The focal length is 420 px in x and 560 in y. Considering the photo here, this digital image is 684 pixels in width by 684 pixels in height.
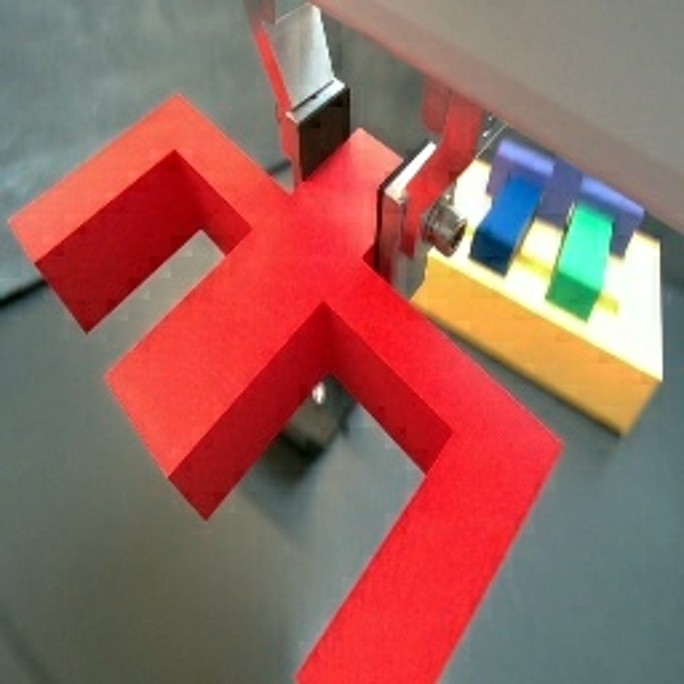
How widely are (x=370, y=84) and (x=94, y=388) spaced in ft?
1.830

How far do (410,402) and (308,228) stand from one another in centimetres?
5.0

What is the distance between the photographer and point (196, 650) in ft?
0.701

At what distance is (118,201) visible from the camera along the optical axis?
0.458 ft

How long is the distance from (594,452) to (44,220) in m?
0.388

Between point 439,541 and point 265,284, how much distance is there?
6.8 cm

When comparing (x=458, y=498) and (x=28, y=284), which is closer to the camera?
(x=458, y=498)

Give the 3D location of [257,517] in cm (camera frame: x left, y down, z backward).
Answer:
(4.9, 8.4, -26.4)

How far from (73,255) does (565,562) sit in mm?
309

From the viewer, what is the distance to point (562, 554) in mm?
281

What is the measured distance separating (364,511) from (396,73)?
0.552m

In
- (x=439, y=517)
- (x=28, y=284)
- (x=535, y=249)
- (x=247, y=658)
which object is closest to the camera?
(x=439, y=517)

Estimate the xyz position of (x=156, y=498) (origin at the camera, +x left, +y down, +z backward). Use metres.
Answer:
(0.112, 0.074, -0.261)

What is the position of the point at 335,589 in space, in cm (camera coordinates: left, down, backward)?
(-0.1, 10.9, -24.4)

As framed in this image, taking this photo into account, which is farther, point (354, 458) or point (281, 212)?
point (354, 458)

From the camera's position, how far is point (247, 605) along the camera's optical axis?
231 mm

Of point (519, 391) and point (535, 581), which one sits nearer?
point (535, 581)

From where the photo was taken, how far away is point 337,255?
122 mm

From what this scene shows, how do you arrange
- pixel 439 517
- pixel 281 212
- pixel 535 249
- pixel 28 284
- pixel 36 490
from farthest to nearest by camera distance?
pixel 535 249, pixel 28 284, pixel 36 490, pixel 281 212, pixel 439 517

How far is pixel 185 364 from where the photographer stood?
0.109 meters

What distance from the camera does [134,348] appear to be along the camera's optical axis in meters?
0.112

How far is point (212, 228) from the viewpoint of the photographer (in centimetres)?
16.0

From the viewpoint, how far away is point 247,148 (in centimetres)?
54.8
